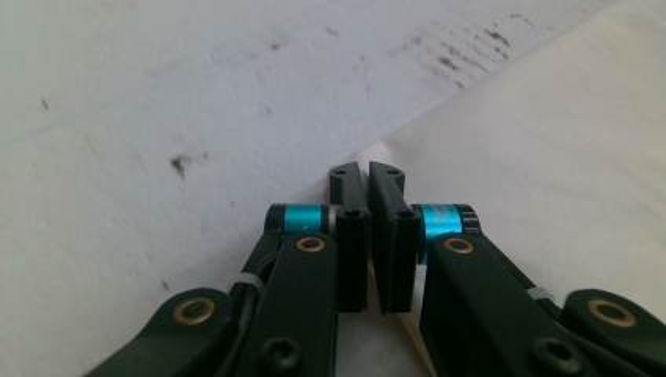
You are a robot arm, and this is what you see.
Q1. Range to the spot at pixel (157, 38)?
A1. about 6.1 inches

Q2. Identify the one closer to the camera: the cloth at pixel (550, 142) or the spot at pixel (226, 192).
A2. the spot at pixel (226, 192)

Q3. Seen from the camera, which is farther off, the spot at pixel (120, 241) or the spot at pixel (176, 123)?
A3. the spot at pixel (176, 123)

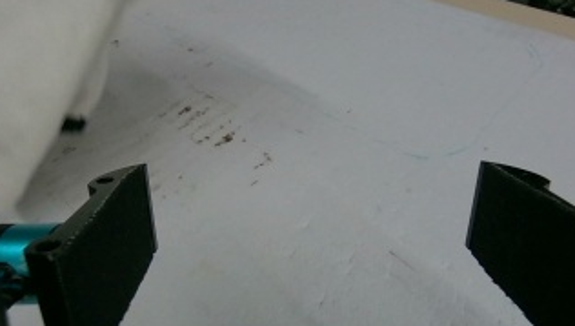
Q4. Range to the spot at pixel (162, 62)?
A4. about 12.8 inches

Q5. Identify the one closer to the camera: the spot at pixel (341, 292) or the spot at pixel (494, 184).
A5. the spot at pixel (494, 184)

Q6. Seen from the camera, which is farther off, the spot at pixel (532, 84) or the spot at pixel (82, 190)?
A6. the spot at pixel (532, 84)

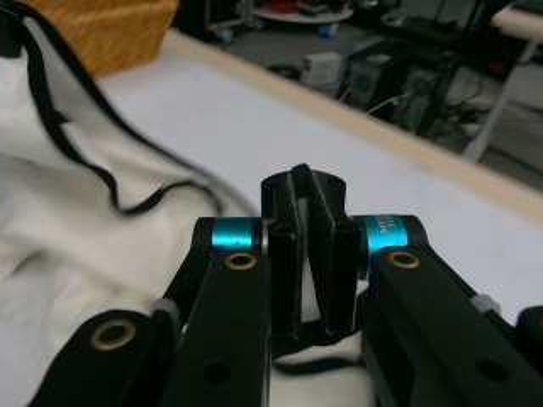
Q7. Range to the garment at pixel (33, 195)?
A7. about 9.4 inches

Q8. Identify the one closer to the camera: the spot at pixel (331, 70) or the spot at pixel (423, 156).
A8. the spot at pixel (423, 156)

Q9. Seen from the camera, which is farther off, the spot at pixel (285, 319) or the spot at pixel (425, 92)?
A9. the spot at pixel (425, 92)

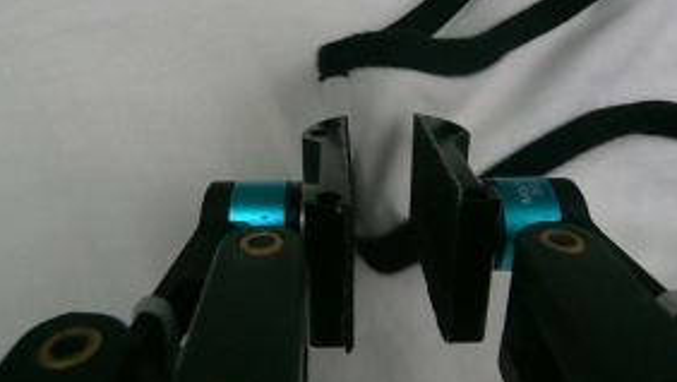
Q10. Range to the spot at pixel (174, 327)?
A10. about 2.7 inches

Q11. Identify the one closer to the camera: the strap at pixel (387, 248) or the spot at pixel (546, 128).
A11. the strap at pixel (387, 248)

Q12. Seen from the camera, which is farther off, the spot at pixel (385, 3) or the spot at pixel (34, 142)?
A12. the spot at pixel (385, 3)

